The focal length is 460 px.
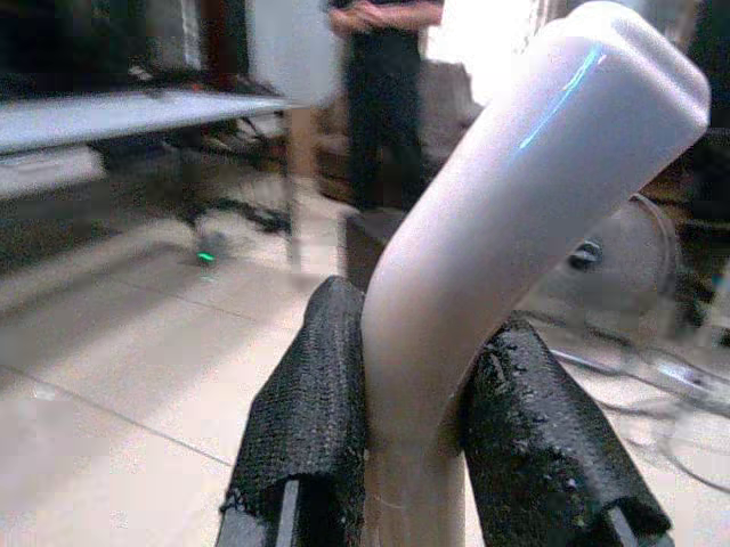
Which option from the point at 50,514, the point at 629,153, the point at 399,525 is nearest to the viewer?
the point at 629,153

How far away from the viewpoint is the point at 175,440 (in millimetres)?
1004

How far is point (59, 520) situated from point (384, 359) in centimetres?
107.1

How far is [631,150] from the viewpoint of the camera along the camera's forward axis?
6.1 centimetres

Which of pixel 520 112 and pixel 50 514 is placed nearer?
pixel 520 112

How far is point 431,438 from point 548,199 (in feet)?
0.14

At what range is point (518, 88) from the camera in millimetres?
64

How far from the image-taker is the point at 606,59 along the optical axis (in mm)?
60

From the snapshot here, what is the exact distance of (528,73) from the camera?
0.209 feet

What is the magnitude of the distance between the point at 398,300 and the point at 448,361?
0.01 meters

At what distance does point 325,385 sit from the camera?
0.202 ft

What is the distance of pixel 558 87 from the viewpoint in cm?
6.1

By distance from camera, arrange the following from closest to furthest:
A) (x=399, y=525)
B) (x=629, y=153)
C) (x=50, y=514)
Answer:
(x=629, y=153), (x=399, y=525), (x=50, y=514)

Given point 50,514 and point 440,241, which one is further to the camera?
point 50,514

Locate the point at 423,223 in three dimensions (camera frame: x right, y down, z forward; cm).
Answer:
(0.9, -0.7, 6.9)

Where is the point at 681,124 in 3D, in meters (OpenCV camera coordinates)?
(0.042, -0.020, 0.062)

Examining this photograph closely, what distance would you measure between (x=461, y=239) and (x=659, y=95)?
3.2cm

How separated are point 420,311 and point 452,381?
0.041ft

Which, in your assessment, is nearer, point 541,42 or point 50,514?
point 541,42

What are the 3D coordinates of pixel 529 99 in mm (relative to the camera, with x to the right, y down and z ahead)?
(22, -23, 63)

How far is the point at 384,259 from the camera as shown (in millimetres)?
76

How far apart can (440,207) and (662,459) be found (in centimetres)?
120.3

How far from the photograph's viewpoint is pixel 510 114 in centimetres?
6.4
